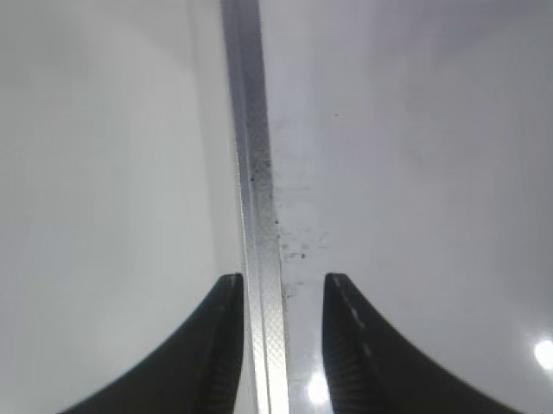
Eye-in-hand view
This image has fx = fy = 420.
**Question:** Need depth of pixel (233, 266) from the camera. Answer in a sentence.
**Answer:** Relative to the camera, pixel (233, 266) sits at a depth of 21.1 cm.

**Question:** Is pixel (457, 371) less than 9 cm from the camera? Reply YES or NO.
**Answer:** NO.

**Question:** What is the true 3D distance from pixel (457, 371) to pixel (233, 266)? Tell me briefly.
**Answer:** Pixel (457, 371) and pixel (233, 266) sit about 13.0 cm from each other.

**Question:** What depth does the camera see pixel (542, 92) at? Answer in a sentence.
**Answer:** Seen from the camera, pixel (542, 92) lies at a depth of 20.1 cm.

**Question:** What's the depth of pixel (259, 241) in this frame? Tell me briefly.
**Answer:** The picture puts pixel (259, 241) at a depth of 20.5 cm.

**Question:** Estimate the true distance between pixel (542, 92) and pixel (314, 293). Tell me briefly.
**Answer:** distance from pixel (542, 92) to pixel (314, 293) is roughly 14.4 cm

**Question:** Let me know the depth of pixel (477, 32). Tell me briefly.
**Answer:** In camera coordinates, pixel (477, 32) has a depth of 19.4 cm.

